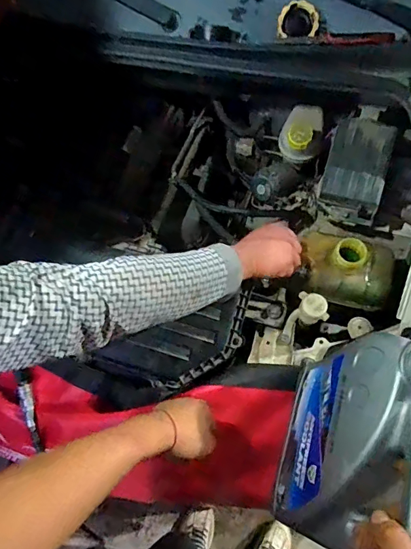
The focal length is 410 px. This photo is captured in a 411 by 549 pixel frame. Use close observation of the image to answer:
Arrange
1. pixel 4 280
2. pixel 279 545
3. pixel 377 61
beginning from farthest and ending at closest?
pixel 279 545
pixel 377 61
pixel 4 280

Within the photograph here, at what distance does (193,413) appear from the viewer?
0.535 metres

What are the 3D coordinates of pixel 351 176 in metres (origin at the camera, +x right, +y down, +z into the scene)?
(0.238, -0.160, 0.671)

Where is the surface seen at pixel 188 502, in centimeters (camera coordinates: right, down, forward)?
(-5.2, 71.5, 129.1)

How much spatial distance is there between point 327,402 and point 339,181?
0.364 metres

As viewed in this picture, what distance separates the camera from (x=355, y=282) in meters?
0.673

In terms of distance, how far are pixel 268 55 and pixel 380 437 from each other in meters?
0.581

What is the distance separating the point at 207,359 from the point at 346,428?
0.277 metres

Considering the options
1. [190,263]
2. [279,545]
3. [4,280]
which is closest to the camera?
[4,280]

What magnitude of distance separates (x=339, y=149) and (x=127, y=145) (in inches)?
17.52

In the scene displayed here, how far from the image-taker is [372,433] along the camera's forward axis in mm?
401

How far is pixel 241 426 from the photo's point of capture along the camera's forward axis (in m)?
0.659

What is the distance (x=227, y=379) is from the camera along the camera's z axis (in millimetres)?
648

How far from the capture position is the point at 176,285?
0.513 m

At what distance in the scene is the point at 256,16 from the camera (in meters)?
0.676

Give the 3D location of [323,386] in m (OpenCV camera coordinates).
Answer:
(0.146, 0.138, 0.509)

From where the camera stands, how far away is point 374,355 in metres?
0.445

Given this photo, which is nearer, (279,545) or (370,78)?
(370,78)

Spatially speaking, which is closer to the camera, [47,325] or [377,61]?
[47,325]

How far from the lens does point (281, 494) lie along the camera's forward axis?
52.8 centimetres

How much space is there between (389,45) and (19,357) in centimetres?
66.9

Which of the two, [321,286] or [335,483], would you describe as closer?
[335,483]

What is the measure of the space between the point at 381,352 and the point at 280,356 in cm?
25.4
